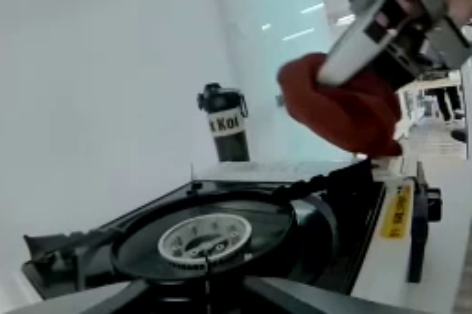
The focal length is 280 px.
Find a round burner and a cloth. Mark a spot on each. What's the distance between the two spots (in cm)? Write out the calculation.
Round burner: pixel (208, 234), depth ≈ 18.8 cm
Cloth: pixel (344, 109), depth ≈ 23.0 cm
Gap in the image plane ≈ 15.5 cm
Depth gap = 23.0 - 18.8 = 4.2 cm
Distance = √(gap in the image plane² + depth gap²) = √(15.5² + 4.2²) = 16.1 cm
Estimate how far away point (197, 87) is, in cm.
128.1
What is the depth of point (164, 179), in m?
1.181
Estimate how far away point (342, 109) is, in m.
0.230
